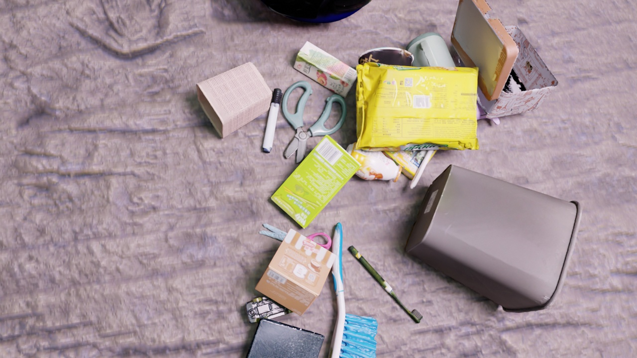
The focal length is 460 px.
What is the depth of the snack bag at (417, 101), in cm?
82.2
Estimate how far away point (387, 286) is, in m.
0.833
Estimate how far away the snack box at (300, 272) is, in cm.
77.1
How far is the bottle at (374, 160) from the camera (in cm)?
86.3
